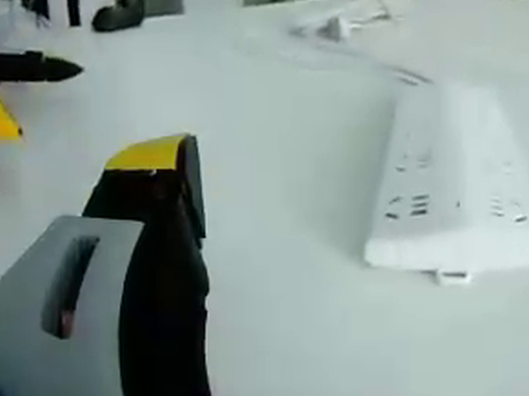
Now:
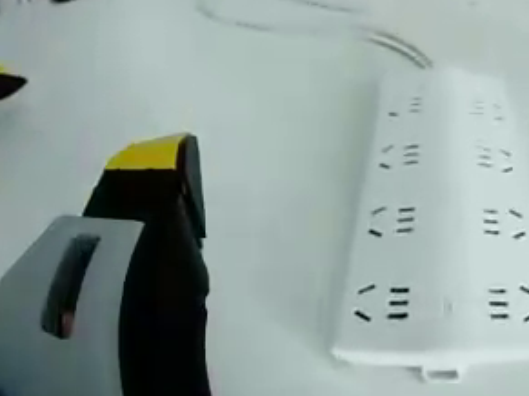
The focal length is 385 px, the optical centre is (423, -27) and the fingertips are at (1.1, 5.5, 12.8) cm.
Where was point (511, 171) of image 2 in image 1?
[512, 172]
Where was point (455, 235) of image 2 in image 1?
[463, 211]
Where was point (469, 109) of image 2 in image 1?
[476, 122]
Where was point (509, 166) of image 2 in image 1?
[511, 168]
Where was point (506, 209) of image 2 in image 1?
[508, 198]
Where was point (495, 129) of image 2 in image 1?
[499, 140]
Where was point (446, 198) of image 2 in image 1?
[455, 184]
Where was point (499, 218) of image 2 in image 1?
[502, 204]
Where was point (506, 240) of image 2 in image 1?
[509, 221]
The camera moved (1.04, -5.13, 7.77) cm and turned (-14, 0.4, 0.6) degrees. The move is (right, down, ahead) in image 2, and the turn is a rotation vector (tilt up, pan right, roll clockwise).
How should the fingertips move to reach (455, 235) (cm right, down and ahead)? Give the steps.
Match in image 1: (463, 211)
Lens distortion: too large to triangulate
Estimated depth ≈ 13.9 cm
Right of the camera ≈ 1.4 cm
Down from the camera ≈ 11.4 cm
From the fingertips = (right, down, depth) - fingertips = (1.4, 11.4, 13.9) - (1.1, 5.5, 12.8) = (0.3, 5.9, 1.1) cm
Between the fingers? no
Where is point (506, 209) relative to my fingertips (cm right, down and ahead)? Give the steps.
Match in image 1: (508, 198)
Lens distortion: too large to triangulate
Estimated depth ≈ 15.3 cm
Right of the camera ≈ 3.9 cm
Down from the camera ≈ 11.1 cm
From the fingertips = (right, down, depth) - fingertips = (3.9, 11.1, 15.3) - (1.1, 5.5, 12.8) = (2.8, 5.6, 2.5) cm
Between the fingers? no
